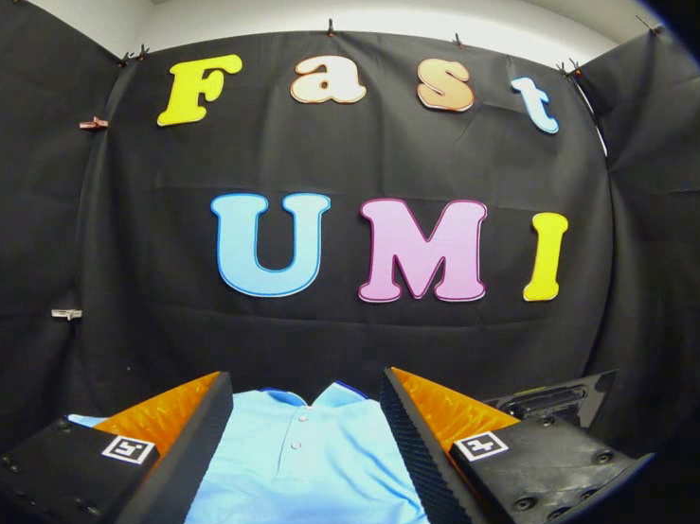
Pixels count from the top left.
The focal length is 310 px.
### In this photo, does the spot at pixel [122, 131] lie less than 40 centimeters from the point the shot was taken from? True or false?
False

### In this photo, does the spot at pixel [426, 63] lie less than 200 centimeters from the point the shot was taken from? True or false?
True

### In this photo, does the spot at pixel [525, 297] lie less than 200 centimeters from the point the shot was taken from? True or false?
True

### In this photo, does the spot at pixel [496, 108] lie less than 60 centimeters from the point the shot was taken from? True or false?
False

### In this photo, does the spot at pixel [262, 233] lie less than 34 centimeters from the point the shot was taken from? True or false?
False

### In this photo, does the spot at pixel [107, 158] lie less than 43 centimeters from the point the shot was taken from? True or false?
False

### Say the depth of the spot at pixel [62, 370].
56.7 centimeters

